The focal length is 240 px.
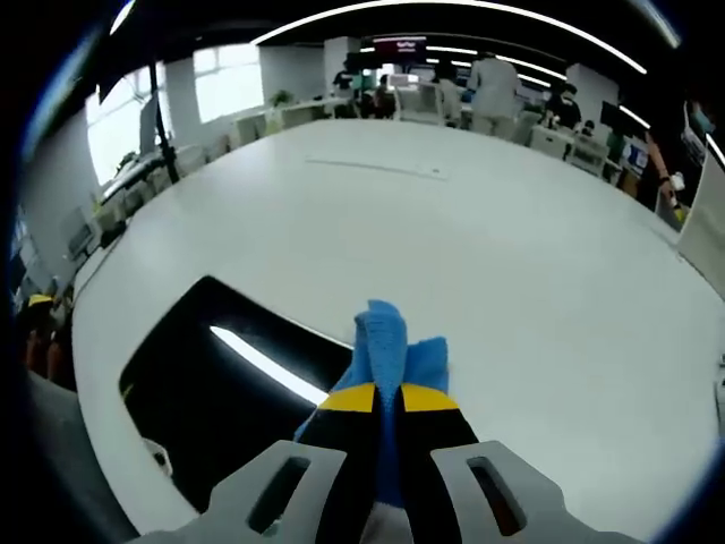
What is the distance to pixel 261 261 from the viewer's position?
21.7cm

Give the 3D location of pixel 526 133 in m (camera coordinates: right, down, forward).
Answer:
(1.075, -1.042, 1.239)

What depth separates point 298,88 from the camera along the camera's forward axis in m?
4.345

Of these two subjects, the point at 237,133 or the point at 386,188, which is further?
the point at 237,133

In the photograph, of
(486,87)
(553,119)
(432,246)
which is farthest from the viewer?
(553,119)

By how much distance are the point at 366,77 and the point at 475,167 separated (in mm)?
3846

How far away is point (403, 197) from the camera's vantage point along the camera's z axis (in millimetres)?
305

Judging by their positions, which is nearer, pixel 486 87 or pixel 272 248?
pixel 272 248

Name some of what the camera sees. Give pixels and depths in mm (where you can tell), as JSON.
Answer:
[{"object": "blue cleaning cloth", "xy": [392, 346], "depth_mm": 115}, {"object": "mirror", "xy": [215, 374]}]

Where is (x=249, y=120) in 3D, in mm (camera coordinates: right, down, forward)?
(-2355, -2924, 3277)

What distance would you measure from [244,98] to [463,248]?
572.2 cm

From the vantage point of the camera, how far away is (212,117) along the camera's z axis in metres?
3.064

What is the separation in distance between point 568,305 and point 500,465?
198mm

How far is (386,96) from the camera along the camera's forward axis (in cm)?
341.2

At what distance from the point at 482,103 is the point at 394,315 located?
7.454 feet

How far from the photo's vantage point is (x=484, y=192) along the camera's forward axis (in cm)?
33.0

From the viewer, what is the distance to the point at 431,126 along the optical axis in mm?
782

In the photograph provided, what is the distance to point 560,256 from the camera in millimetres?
221
